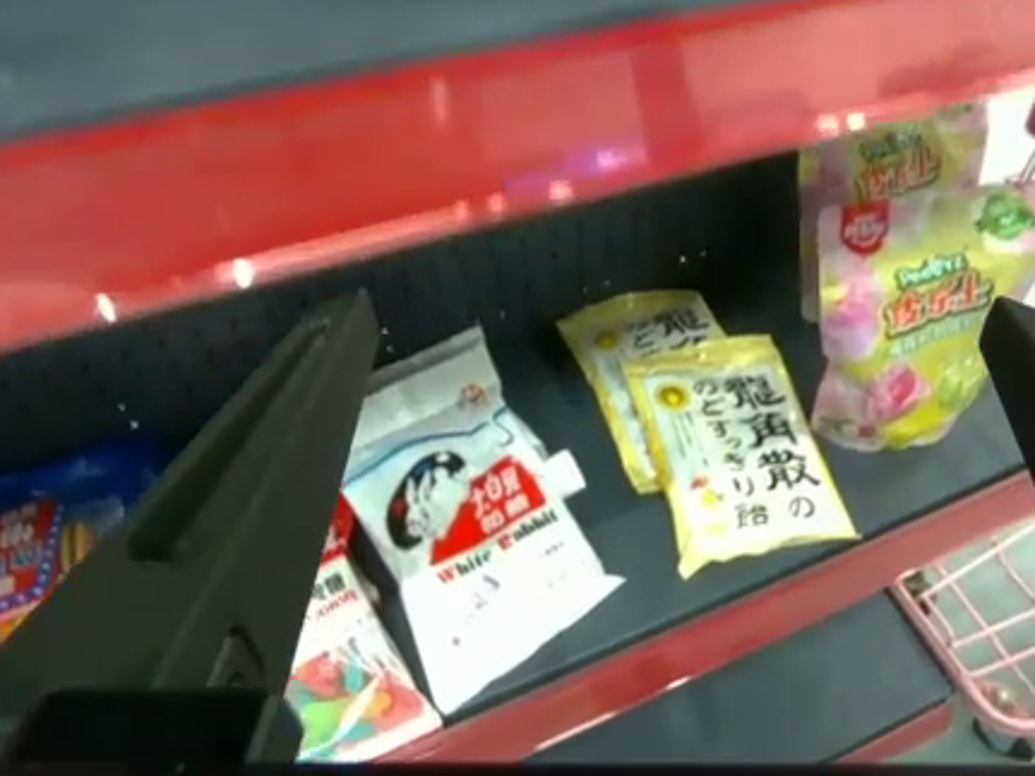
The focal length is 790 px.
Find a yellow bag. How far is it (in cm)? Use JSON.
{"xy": [745, 445], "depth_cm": 59.0}
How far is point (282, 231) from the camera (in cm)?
18.3
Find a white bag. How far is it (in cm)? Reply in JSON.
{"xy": [469, 522], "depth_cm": 52.4}
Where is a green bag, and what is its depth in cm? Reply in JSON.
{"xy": [894, 272], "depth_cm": 53.3}
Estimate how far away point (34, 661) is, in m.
0.067
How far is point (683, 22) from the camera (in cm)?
20.6
